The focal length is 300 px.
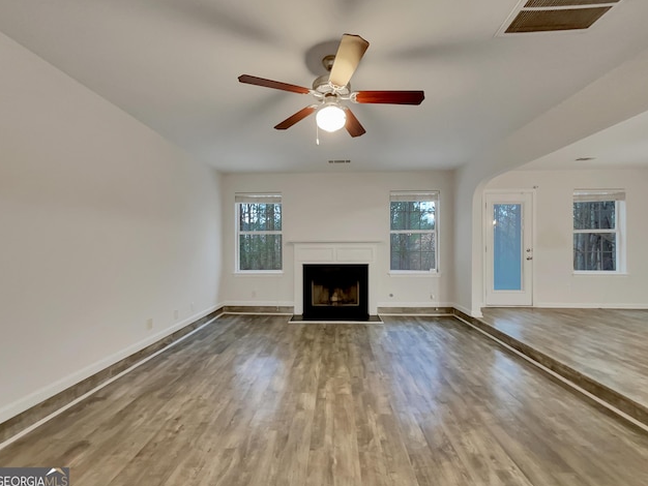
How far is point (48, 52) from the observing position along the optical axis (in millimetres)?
2063

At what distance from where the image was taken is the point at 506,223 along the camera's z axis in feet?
17.6

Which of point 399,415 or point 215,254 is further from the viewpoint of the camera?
point 215,254

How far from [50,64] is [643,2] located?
12.3 ft

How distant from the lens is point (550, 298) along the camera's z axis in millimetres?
5237

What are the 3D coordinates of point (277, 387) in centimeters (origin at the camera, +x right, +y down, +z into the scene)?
(-41, 128, 268)

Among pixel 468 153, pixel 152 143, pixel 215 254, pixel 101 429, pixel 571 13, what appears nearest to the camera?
pixel 571 13

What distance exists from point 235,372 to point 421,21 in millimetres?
3212

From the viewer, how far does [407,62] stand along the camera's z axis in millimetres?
2139

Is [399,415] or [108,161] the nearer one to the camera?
[399,415]

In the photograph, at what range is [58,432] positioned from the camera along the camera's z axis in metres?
2.03

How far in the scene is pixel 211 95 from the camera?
2617 mm

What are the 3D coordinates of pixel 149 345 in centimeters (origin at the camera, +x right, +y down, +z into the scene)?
(-197, 117, 343)

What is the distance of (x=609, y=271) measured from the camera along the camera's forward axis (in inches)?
207

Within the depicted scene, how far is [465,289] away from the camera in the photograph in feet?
16.5

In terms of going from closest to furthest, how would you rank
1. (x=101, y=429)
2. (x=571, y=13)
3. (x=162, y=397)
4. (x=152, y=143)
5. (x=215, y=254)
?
(x=571, y=13), (x=101, y=429), (x=162, y=397), (x=152, y=143), (x=215, y=254)

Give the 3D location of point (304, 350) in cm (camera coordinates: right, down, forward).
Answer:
(-23, 130, 366)

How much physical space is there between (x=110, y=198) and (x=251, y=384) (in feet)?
7.15

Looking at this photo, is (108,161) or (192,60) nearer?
(192,60)

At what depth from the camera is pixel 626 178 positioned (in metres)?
5.18

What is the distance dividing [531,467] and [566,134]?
2.72 meters

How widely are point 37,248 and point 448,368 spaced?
12.0 feet

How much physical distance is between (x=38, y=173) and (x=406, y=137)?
11.4 ft
